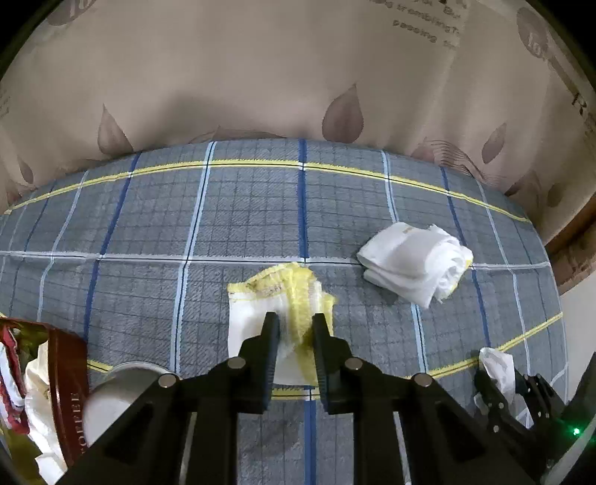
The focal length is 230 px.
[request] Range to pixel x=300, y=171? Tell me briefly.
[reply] The photo places pixel x=300, y=171 at a depth of 234 millimetres.
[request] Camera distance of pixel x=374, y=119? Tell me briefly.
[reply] Measured from the camera, pixel x=374, y=119 is 220 millimetres away.
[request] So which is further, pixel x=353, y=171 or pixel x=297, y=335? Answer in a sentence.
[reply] Given pixel x=353, y=171 and pixel x=297, y=335, the farther one from the lens is pixel x=353, y=171.
